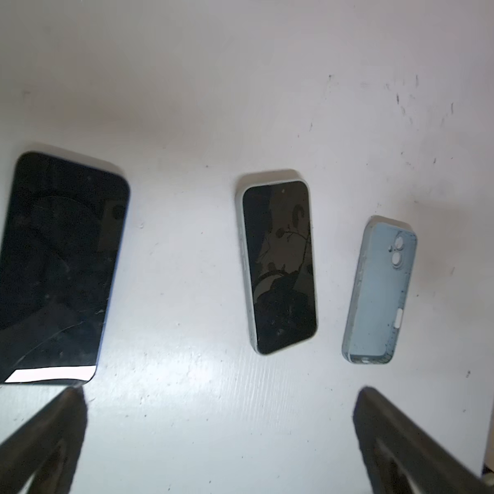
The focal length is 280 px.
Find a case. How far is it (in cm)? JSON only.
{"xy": [378, 292], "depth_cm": 31.7}
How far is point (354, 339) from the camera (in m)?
0.309
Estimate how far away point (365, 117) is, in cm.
28.9
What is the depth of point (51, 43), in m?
0.182
